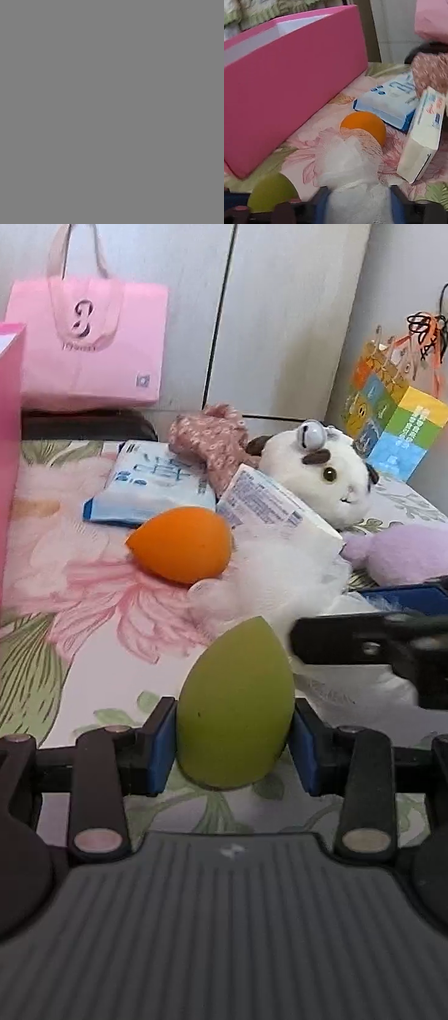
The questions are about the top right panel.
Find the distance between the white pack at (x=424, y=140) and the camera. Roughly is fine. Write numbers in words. One hundred seventy-two millimetres.
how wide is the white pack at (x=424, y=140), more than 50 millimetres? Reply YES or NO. NO.
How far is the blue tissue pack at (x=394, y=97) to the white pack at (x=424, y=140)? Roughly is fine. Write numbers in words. One hundred eight millimetres.
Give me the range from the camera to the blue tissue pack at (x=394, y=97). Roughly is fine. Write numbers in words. Two hundred seventy millimetres.
